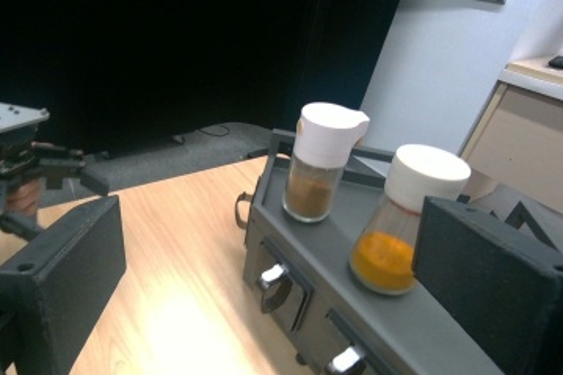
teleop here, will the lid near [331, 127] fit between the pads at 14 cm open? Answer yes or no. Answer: Yes.
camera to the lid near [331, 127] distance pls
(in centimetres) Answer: 32.7
